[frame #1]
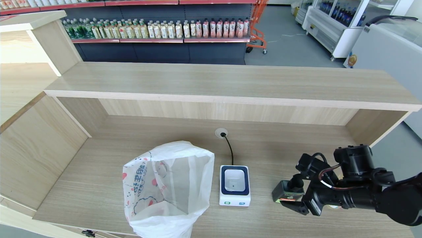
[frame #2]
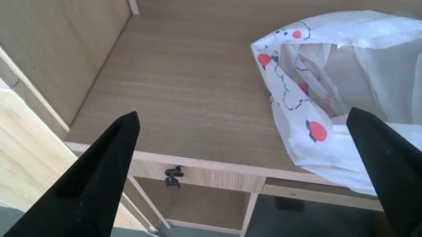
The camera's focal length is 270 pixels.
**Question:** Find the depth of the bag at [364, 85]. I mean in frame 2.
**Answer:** 0.462 m

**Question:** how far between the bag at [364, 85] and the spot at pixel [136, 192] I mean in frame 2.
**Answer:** 0.590 m

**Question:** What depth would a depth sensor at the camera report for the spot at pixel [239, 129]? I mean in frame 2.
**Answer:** 0.418 m

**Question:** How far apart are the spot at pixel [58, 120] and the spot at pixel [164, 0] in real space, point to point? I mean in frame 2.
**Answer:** 0.379 m

